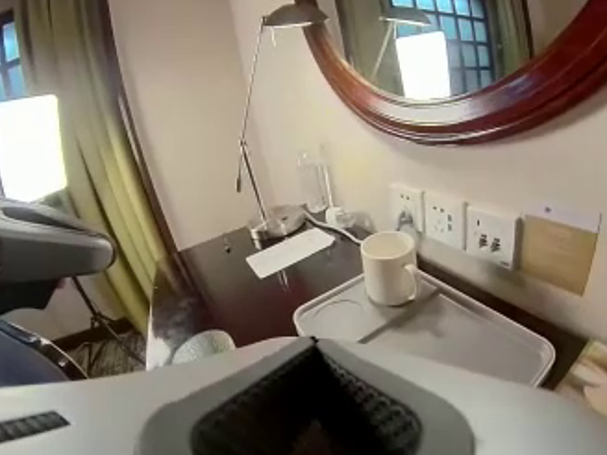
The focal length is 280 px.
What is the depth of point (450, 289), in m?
0.397
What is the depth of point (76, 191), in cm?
113.0
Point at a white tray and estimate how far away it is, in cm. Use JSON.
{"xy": [441, 324], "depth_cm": 35.5}
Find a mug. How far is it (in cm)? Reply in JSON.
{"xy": [391, 272], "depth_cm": 38.3}
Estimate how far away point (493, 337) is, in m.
0.306
